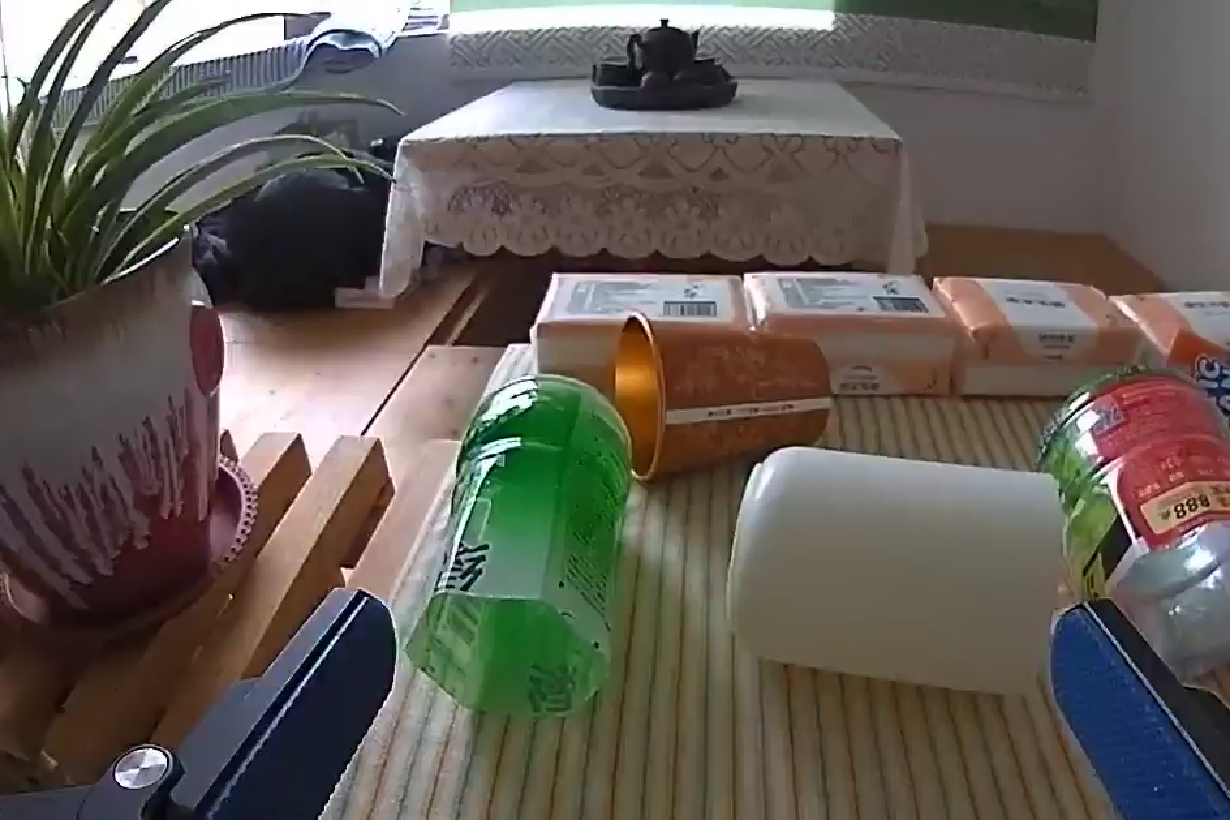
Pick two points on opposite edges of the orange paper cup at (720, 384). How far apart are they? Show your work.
Actual span ≈ 6.0 cm
Edge pixels: (708, 326), (737, 458)
Span in pixels = √((737 - 708)² + (458 - 326)²) = 135 px
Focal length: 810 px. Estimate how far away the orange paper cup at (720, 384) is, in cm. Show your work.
Depth = focal length × actual span / span in pixels = 810 × 6.0 / 135 = 36.0 cm
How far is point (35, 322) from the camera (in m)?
0.20
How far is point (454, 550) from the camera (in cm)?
22.8
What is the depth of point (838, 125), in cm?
114.8
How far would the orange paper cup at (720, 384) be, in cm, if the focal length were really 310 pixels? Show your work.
Depth = focal length × actual span / span in pixels = 310 × 6.0 / 135 = 13.8 cm
